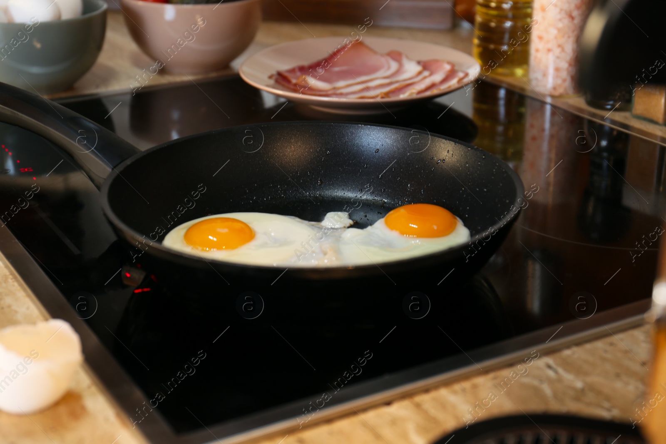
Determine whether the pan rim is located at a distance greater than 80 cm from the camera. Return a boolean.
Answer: false
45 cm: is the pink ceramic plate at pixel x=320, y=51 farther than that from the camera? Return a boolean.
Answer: true
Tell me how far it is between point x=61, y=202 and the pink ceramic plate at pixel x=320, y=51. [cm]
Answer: 34.3 cm
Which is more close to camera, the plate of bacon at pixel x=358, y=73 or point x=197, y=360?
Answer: point x=197, y=360
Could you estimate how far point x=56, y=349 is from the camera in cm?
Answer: 50.9 cm
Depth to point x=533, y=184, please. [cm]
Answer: 71.4 cm
